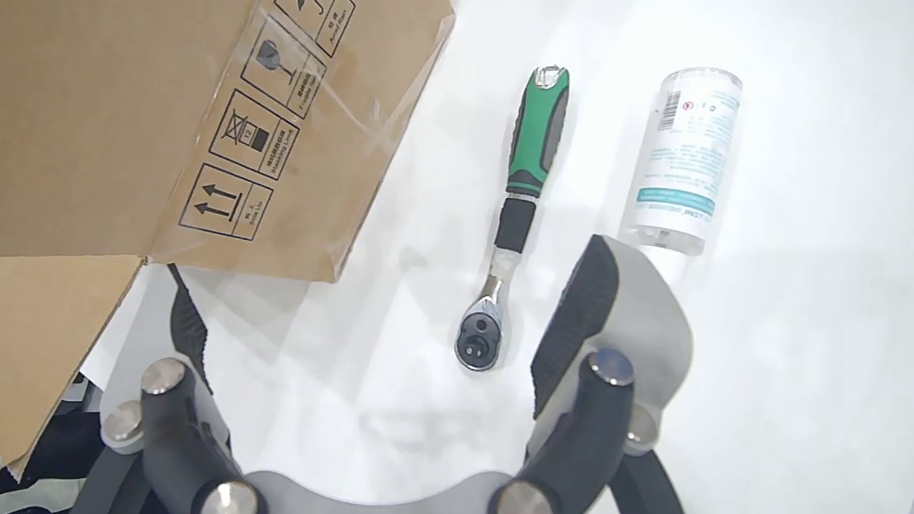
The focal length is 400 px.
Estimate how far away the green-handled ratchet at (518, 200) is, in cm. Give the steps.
True size ≈ 20.2 cm
Endpoints: (472, 370), (555, 66)
Apparent size = √((555 − 472)² + (370 − 66)²) = 315 px
Depth = focal length × true size ÷ apparent size = 400 × 20.2 ÷ 315 = 25.7 cm
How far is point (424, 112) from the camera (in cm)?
32.3
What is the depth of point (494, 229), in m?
0.287
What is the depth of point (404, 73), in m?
0.291
